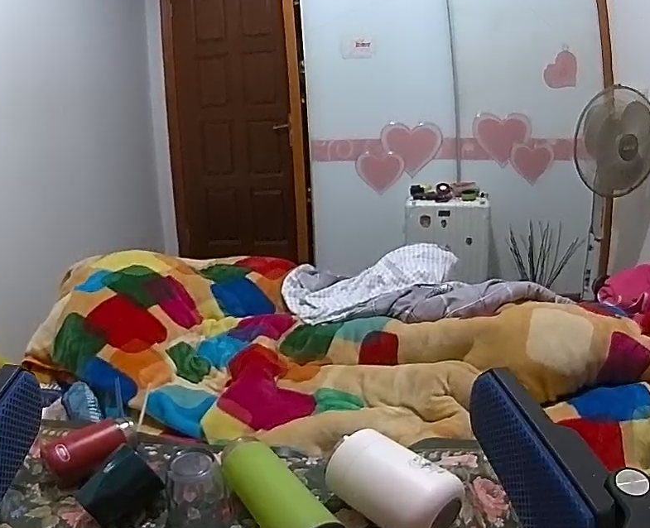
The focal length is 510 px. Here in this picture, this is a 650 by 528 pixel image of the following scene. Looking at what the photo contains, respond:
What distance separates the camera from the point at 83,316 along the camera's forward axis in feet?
3.385

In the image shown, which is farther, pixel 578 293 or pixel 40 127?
pixel 578 293

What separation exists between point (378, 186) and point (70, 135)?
4.909ft

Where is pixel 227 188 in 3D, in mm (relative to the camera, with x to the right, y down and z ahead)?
(-604, -471, 3121)

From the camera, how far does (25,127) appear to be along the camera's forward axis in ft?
5.911

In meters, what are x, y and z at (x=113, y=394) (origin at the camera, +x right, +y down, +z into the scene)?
(-0.384, 0.248, 0.872)

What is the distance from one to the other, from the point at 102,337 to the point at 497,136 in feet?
6.415

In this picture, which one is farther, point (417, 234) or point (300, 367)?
point (417, 234)

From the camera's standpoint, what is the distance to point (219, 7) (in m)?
2.836

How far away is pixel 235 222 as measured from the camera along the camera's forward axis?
124.83 inches

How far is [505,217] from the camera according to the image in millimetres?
2339

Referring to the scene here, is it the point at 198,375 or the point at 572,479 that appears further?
the point at 198,375

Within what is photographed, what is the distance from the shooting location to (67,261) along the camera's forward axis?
2168mm

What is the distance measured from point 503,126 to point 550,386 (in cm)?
172.0

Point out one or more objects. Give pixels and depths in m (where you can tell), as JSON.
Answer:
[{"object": "dark green cup", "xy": [118, 490], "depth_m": 0.482}, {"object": "colourful quilt", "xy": [309, 353], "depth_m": 1.056}, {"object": "green tumbler", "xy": [284, 502], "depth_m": 0.464}, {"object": "white tumbler", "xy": [396, 486], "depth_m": 0.460}, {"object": "red bottle", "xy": [81, 448], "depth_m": 0.547}, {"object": "clear glass", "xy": [197, 498]}]

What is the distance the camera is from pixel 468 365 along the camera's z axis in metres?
0.899

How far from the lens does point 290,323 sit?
3.824 feet

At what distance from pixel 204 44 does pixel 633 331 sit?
2.866m
